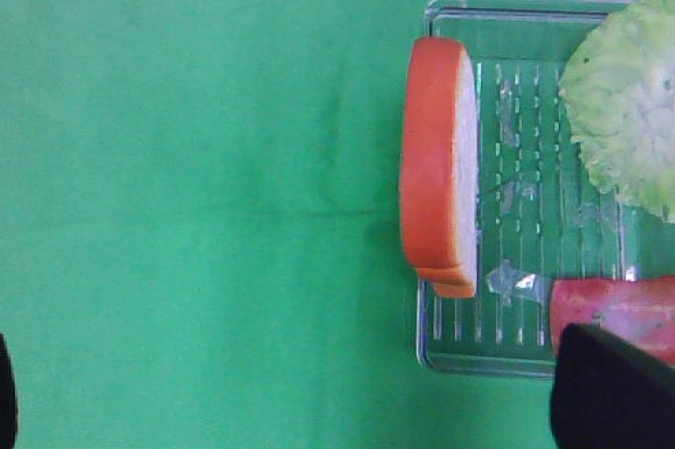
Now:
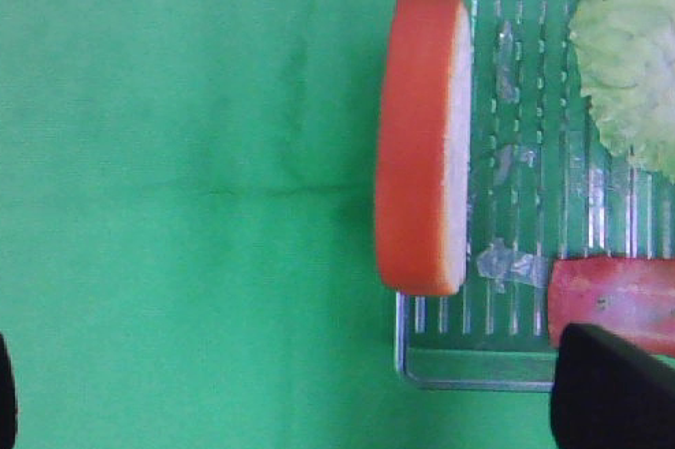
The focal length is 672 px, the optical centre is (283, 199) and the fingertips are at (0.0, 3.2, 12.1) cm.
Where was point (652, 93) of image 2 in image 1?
[630, 139]
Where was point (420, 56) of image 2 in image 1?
[432, 85]
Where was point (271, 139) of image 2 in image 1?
[309, 171]
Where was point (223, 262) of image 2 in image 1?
[267, 272]
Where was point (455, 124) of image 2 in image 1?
[461, 137]
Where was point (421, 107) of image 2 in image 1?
[434, 120]
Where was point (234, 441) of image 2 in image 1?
[274, 429]
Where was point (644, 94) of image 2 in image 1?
[624, 141]
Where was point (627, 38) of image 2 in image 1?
[607, 94]
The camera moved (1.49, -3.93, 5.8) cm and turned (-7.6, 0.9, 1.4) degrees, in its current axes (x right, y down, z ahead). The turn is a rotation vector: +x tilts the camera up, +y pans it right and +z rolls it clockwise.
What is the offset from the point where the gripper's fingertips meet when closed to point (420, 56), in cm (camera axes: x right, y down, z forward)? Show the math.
Match in image 1: (432, 85)
Lens distortion: small
Without the rotation = (432, 85) rotated by (7.6, -0.9, -1.4) degrees = (422, -12)
Parallax in y = -12 - 56 = -68 px
Pixels from centre = -12 - 199 = -211 px
Depth = (focal length * move down - pixels from centre * move ahead) / parallax = (672 * (-3.93) - (-211) * 5.8) / (-68) = (-2640.96 - (-1223.8)) / (-68) = -1417.16 / (-68) = 20.8 cm
Right of the camera = (x - centre x) * depth / focal length = (420 - 283) * 20.8 / 672 = 4.2 cm
Down from the camera = (y - centre y) * depth / focal length = (56 - 199) * 20.8 / 672 = -4.4 cm
From the fingertips = (right, down, depth) - fingertips = (4.2, -4.4, 20.8) - (0.0, 3.2, 12.1) = (4.2, -7.6, 8.7) cm
Between the fingers? no
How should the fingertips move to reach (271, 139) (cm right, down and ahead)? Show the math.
Match in image 1: (309, 171)
Lens distortion: small
Without the rotation = (309, 171) rotated by (7.6, -0.9, -1.4) degrees = (297, 80)
Parallax in y = 80 - 139 = -59 px
Pixels from centre = 80 - 199 = -119 px
Depth = (focal length * move down - pixels from centre * move ahead) / parallax = (672 * (-3.93) - (-119) * 5.8) / (-59) = (-2640.96 - (-690.2)) / (-59) = -1950.76 / (-59) = 33.1 cm
Right of the camera = (x - centre x) * depth / focal length = (271 - 283) * 33.1 / 672 = -0.6 cm
Down from the camera = (y - centre y) * depth / focal length = (139 - 199) * 33.1 / 672 = -3.0 cm
From the fingertips = (right, down, depth) - fingertips = (-0.6, -3.0, 33.1) - (0.0, 3.2, 12.1) = (-0.6, -6.2, 21.0) cm
Between the fingers? no
